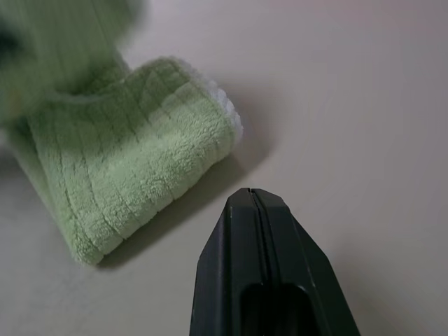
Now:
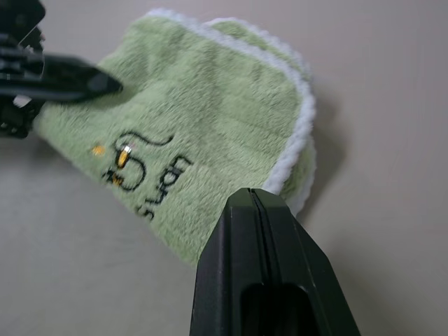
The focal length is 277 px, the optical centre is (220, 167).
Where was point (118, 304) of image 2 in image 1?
out of view
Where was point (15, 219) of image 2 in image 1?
out of view
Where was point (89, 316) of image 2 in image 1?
out of view
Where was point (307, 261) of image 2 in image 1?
on the gripper
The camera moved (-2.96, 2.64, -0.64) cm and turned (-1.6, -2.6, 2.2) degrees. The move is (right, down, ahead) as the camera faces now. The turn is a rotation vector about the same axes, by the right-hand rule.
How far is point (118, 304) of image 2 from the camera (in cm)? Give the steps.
Match in image 1: out of view, so can't triangulate
Estimated depth ≈ 14.8 cm
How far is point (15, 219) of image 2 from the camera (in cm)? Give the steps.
Match in image 1: out of view, so can't triangulate
Estimated depth ≈ 18.3 cm
